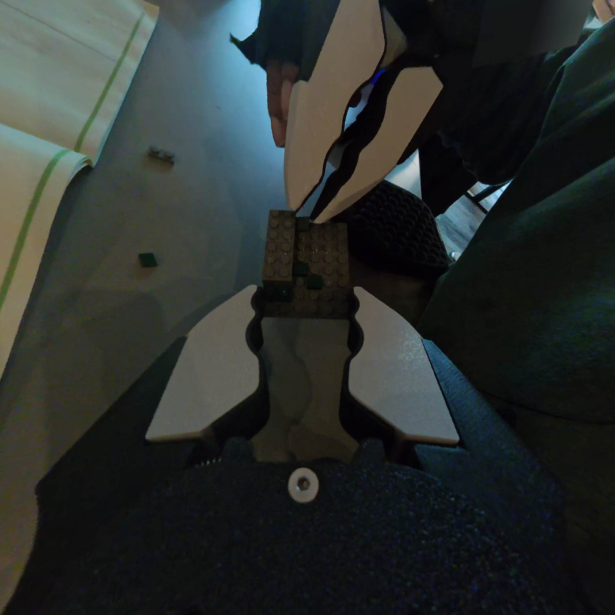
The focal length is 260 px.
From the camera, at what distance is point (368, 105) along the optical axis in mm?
138

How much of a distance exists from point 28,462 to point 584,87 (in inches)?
17.63

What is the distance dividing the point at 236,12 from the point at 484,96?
30.6 centimetres

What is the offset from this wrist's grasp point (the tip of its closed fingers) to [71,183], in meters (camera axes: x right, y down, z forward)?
(-0.134, -0.062, 0.004)

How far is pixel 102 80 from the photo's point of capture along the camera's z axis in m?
0.178

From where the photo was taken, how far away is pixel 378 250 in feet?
0.860

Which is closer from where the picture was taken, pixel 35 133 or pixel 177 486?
pixel 177 486

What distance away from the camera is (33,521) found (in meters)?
0.098

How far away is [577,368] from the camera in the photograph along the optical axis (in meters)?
0.155

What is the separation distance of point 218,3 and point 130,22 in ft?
0.493

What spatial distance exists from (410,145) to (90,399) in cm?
20.7

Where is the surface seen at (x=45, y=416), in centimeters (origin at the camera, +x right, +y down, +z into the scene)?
(-11.1, 4.6, 11.0)

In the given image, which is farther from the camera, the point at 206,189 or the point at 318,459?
the point at 206,189

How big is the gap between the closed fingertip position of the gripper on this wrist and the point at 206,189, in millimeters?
122

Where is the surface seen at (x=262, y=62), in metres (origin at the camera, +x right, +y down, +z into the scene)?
(-0.023, -0.127, 0.134)

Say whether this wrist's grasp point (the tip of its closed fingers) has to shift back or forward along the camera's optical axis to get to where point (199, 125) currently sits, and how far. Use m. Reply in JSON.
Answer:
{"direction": "forward", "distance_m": 0.071}

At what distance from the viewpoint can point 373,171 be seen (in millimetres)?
142

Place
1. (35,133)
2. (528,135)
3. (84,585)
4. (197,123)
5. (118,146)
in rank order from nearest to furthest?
(84,585) < (35,133) < (118,146) < (197,123) < (528,135)

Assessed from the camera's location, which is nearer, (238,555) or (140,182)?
(238,555)

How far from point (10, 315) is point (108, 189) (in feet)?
0.295

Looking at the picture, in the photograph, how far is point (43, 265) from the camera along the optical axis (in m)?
0.127

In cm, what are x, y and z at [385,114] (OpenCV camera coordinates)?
(3.9, -9.7, 13.0)

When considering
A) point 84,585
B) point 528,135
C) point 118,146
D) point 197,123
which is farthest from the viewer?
point 528,135

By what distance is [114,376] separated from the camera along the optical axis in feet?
0.416

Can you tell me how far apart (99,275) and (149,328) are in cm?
3.8

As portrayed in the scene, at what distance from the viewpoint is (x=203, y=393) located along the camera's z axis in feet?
0.233

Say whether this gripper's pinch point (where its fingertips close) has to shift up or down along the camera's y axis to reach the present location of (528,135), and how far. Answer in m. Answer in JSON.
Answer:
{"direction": "up", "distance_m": 0.168}
